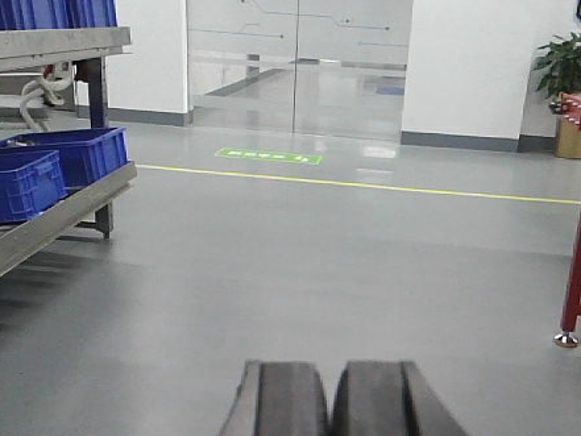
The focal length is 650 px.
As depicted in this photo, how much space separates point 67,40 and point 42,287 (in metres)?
0.859

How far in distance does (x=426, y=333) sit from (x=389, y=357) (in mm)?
227

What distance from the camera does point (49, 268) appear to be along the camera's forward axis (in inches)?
99.84

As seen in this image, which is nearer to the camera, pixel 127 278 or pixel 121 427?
pixel 121 427

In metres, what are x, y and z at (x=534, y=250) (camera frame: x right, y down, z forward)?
(1.089, 0.148, 2.864)

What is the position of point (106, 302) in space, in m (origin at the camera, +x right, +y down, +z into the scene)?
(-0.621, 0.287, 2.261)

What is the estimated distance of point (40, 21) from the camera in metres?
1.976

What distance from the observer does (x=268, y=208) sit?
10.948ft

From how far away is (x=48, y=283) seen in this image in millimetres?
2392

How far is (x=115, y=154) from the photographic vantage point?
2581 millimetres

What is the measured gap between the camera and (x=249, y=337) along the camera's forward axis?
80.19 inches

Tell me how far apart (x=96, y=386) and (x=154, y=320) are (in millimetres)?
386

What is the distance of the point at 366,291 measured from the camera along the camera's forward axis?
2.394m

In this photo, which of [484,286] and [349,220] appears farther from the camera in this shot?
[349,220]

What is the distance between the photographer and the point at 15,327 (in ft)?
6.843

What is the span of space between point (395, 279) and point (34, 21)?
1.500m

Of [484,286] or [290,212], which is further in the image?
[290,212]

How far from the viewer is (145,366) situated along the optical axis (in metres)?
1.869

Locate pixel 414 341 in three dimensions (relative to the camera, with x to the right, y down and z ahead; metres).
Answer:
(0.391, 0.392, 2.032)

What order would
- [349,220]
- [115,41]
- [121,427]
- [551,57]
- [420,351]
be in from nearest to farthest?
[121,427]
[420,351]
[115,41]
[349,220]
[551,57]

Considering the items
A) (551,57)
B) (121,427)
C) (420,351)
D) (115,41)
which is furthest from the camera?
(551,57)

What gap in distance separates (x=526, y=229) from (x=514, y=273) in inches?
24.44

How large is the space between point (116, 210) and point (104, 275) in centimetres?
82.2
